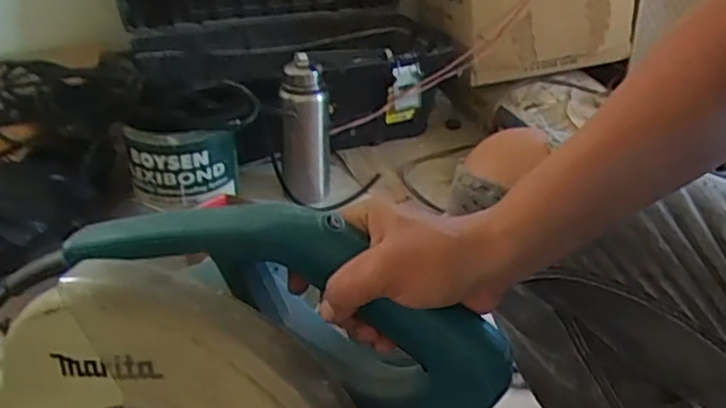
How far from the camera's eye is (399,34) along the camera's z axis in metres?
1.55

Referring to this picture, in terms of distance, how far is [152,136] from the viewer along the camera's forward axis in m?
0.96

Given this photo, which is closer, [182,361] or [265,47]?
[182,361]

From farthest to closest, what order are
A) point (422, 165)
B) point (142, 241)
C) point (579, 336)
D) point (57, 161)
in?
point (422, 165) > point (57, 161) > point (579, 336) > point (142, 241)

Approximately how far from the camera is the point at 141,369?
372mm

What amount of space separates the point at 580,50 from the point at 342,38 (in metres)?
0.53

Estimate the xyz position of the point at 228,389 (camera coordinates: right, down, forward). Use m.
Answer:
(-0.074, 0.101, 0.356)

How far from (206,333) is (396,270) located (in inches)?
4.20

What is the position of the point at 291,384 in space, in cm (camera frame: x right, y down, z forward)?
(-3.8, 9.6, 34.5)

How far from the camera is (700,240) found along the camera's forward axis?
1.504 feet

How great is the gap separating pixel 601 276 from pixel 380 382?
0.17 m

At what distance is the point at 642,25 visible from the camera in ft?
4.82

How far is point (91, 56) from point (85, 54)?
0.040 ft

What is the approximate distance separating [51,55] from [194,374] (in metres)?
1.24

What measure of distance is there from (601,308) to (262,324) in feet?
0.85

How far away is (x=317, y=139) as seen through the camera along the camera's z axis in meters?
1.12

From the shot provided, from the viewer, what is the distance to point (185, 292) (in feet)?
1.14

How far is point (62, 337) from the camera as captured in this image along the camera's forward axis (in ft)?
1.29

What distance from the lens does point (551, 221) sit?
36.0 centimetres

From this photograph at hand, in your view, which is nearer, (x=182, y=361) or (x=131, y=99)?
(x=182, y=361)

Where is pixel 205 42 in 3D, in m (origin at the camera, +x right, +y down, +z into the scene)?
(-0.333, -0.341, 1.379)

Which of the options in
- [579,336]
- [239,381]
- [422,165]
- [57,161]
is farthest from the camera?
[422,165]
